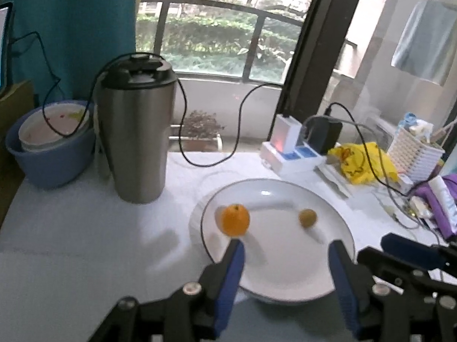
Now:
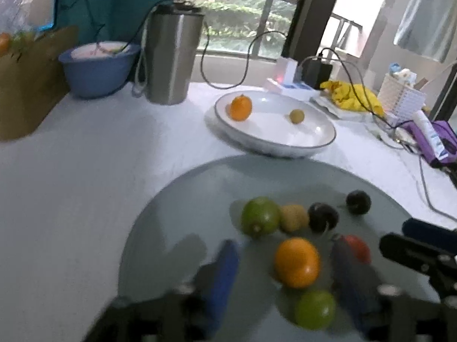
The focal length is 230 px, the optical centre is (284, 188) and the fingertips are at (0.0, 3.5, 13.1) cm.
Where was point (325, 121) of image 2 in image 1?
[340, 222]
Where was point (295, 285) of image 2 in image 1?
out of view
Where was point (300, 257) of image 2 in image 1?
out of view
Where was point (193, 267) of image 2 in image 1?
out of view
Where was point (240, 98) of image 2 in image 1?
[235, 211]
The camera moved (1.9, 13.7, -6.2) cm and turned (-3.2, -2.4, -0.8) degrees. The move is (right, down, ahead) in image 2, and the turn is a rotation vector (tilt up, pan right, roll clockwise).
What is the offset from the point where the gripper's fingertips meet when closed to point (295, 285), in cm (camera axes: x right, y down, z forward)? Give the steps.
Same point in image 1: out of view, so can't triangulate
Depth by eye ≈ 14.5 cm
Right of the camera ≈ 0.8 cm
Down from the camera ≈ 6.6 cm
From the fingertips = (right, down, depth) - fingertips = (0.8, 6.6, 14.5) - (0.0, 3.5, 13.1) = (0.8, 3.1, 1.4) cm
Between the fingers? no
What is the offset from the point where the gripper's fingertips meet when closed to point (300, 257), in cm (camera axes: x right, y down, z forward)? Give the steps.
Same point in image 1: out of view, so can't triangulate
Depth by eye ≈ 14.9 cm
Right of the camera = (x - centre x) * depth / focal length = (300 - 284) * 14.9 / 230 = 1.0 cm
Down from the camera = (y - centre y) * depth / focal length = (257 - 188) * 14.9 / 230 = 4.5 cm
From the fingertips = (right, down, depth) - fingertips = (1.0, 4.5, 14.9) - (0.0, 3.5, 13.1) = (1.0, 1.0, 1.8) cm
Between the fingers? maybe
